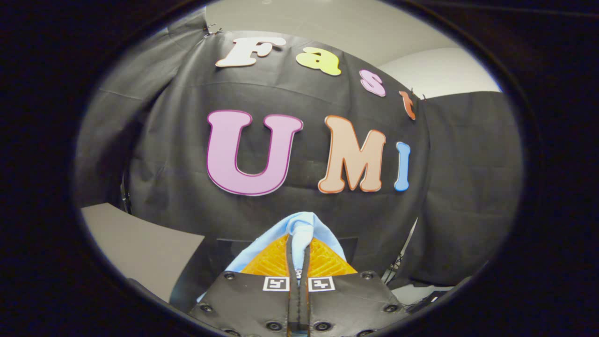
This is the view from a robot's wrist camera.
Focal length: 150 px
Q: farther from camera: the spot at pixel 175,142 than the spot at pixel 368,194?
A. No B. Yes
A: A
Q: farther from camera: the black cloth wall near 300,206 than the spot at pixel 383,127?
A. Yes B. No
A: B
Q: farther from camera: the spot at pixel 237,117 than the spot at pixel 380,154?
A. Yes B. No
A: B
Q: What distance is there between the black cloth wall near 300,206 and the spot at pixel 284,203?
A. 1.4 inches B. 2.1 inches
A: B
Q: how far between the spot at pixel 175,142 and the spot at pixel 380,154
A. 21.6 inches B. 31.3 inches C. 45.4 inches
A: B
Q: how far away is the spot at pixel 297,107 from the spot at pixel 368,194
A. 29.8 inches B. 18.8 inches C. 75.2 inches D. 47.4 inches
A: B
